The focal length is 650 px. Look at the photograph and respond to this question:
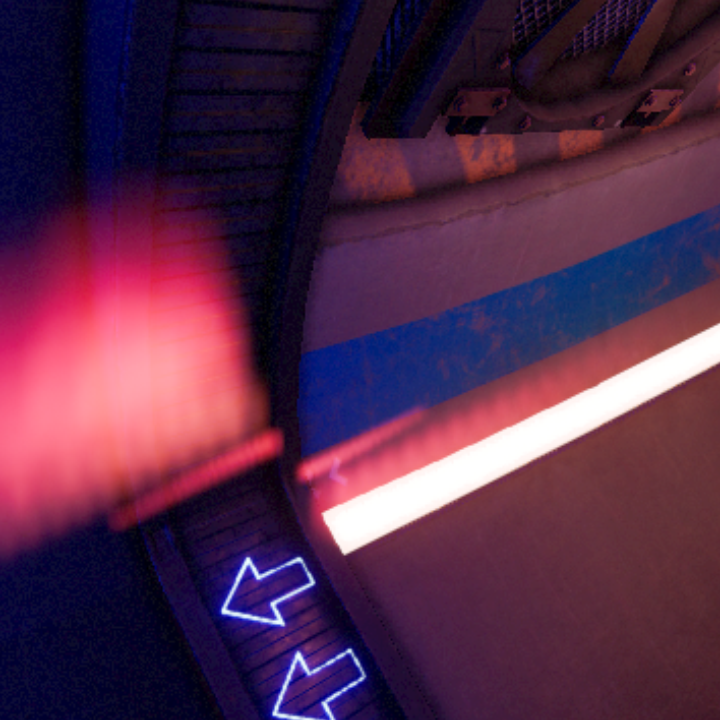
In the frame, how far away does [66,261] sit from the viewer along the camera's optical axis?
21.6 ft

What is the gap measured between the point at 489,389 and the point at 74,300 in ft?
24.4

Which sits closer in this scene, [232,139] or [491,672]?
[232,139]

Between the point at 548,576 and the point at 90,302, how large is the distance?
8.45 metres

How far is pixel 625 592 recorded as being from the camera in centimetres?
1128

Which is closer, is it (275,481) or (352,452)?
(275,481)

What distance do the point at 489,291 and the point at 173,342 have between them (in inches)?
233

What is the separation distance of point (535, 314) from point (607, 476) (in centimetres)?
332

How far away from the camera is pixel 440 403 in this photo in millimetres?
11317

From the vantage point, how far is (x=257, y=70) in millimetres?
6302

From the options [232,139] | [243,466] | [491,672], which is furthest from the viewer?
[491,672]

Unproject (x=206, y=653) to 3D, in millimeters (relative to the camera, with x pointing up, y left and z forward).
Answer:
(-3495, 1825, 7142)

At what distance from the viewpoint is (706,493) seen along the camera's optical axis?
13006mm

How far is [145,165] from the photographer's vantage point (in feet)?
19.1

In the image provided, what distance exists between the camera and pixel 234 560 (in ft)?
27.1

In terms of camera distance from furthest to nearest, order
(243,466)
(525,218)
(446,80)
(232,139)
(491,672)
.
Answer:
(525,218)
(491,672)
(243,466)
(446,80)
(232,139)

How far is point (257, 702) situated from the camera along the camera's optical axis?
23.9ft

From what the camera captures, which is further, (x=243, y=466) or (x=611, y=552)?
(x=611, y=552)

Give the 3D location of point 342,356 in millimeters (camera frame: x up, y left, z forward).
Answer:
(-17, 302, 9857)

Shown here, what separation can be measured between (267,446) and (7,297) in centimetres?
388

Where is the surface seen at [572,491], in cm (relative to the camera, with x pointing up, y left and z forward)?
(-247, -381, 1208)

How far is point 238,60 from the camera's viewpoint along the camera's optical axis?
6107mm

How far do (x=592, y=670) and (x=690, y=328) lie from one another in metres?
7.60
